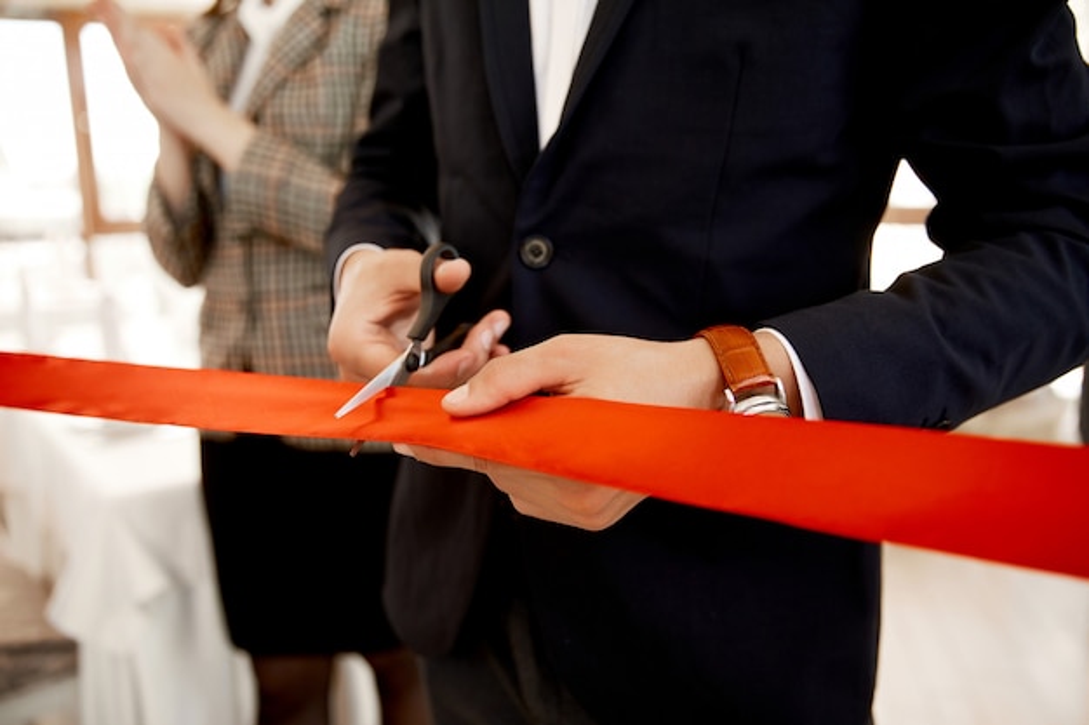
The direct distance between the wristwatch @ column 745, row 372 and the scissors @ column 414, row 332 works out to 20.1 centimeters.
